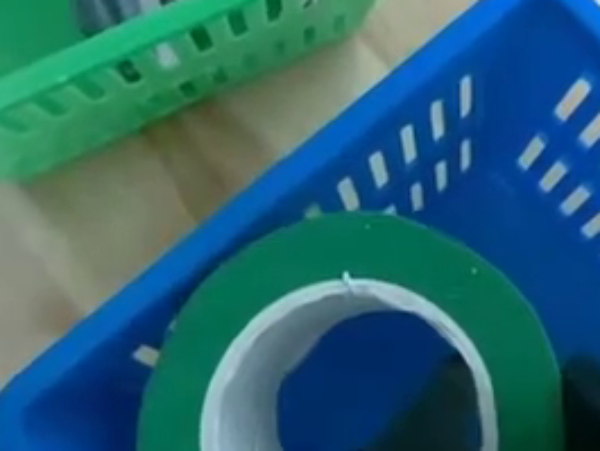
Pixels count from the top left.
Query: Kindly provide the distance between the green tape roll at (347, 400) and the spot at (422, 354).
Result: That's roughly 19 mm.
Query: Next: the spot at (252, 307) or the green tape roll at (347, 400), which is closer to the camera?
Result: It's the spot at (252, 307).
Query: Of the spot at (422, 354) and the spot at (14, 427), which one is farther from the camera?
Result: Probably the spot at (422, 354).
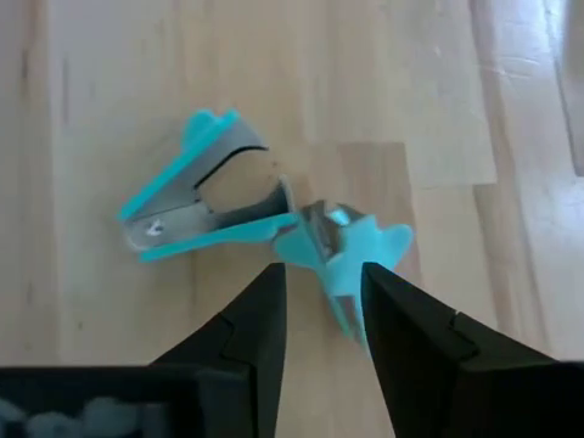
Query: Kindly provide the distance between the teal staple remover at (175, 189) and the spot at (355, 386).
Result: That's roughly 98 mm.
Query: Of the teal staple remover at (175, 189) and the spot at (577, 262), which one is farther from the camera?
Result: Probably the spot at (577, 262).
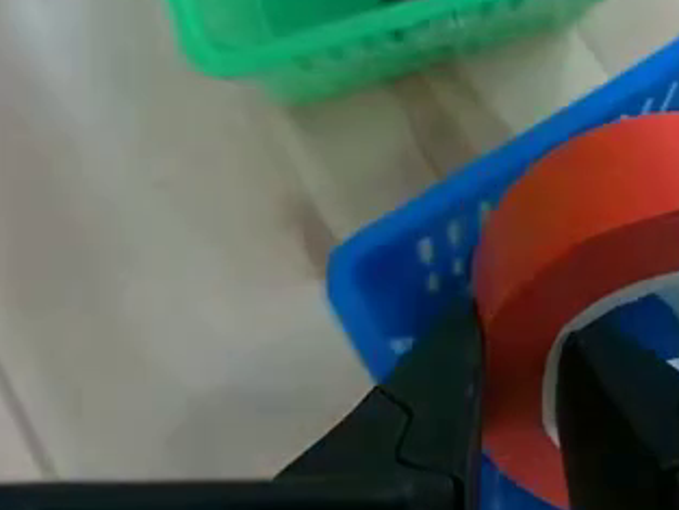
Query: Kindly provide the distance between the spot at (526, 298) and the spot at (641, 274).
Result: That's roughly 14 mm.
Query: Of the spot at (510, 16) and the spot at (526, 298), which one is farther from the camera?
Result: Probably the spot at (510, 16).
